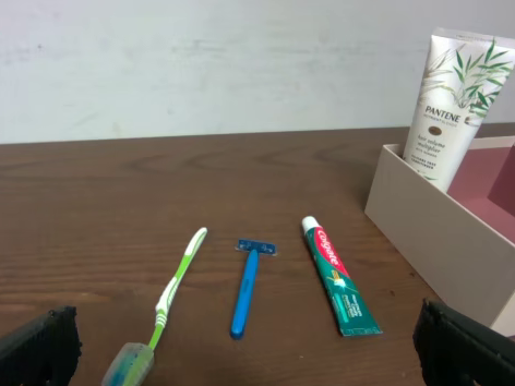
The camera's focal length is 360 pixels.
Q1. Suppose a sheet of paper hides the photo's left half. Would most of the white tube be hidden? Format: JSON
A1. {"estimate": "no"}

Q2. From the wrist camera's view, if the gripper slides left, is it moving toward or away from the white tube? Format: JSON
A2. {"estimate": "away from"}

